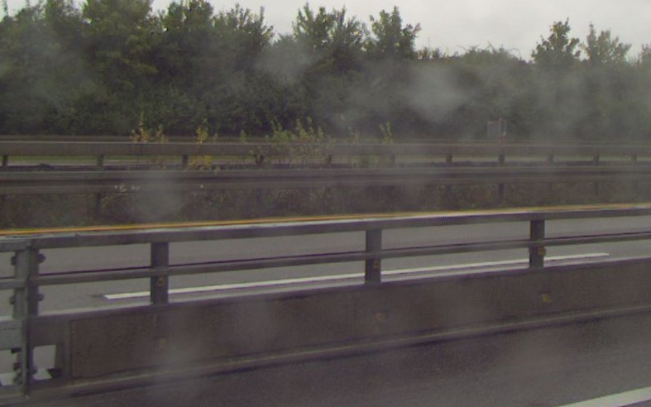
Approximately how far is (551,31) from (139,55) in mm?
28290

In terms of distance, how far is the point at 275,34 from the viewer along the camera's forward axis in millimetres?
44176

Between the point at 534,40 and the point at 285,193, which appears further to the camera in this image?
the point at 534,40

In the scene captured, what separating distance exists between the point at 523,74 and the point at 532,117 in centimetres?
270

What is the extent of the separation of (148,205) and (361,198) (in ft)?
12.0

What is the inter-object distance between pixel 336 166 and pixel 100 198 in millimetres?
3924

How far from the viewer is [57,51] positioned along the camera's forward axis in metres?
37.6

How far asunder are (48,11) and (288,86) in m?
12.1

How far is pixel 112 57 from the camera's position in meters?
38.1

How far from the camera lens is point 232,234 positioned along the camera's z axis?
9976mm

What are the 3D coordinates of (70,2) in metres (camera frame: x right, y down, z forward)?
(-12.26, -9.26, 38.56)

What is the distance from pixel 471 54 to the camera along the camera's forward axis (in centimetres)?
4930

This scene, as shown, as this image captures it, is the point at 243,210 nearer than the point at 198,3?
Yes

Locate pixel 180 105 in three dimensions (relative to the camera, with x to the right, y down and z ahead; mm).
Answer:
(-6941, -4523, 38824)

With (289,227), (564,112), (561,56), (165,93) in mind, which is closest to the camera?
(289,227)

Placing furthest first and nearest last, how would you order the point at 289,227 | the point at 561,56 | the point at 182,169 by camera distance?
the point at 561,56
the point at 182,169
the point at 289,227

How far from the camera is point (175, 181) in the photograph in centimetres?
1262

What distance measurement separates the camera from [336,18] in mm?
44633

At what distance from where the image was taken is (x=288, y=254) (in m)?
8.96

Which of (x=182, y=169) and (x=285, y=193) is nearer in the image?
(x=182, y=169)

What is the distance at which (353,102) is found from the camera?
4290cm

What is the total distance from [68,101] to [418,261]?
3035 centimetres

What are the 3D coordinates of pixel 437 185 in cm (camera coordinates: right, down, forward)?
(217, -34, 1576)
